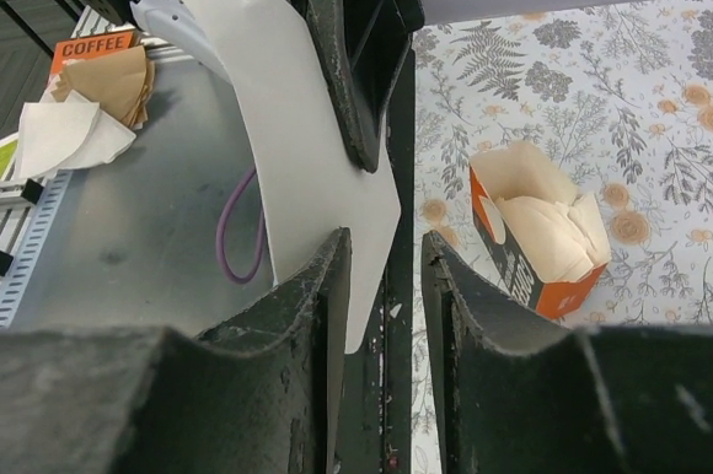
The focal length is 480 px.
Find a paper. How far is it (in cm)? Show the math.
Position in the image: (53, 128)
Edges: (57, 103), (57, 167)
Size in the image = 167 − 103 = 64 px
Actual size ≈ 9.4 cm
Depth = focal length × actual size / size in the image = 480 × 9.4 / 64 = 70.5 cm
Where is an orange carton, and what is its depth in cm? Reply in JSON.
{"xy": [529, 206], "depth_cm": 45.1}
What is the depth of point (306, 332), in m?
0.078
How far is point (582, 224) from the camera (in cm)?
40.6
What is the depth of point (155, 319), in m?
0.551
